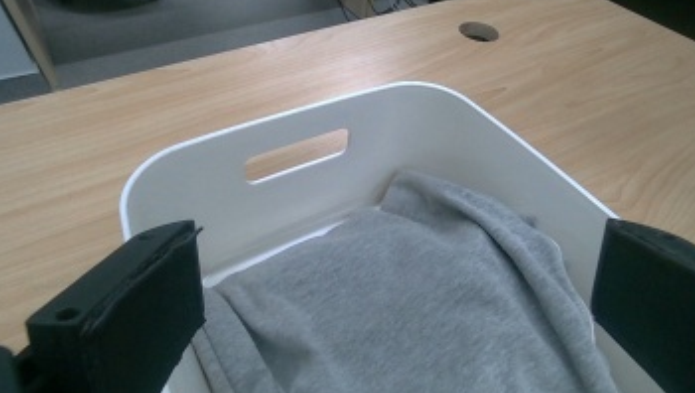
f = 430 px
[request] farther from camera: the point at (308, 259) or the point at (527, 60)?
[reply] the point at (527, 60)
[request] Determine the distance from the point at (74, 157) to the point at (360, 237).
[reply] 245 millimeters
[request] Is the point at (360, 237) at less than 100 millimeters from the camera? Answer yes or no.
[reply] no
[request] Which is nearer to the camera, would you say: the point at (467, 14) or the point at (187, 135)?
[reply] the point at (187, 135)
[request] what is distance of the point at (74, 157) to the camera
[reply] 339 millimeters
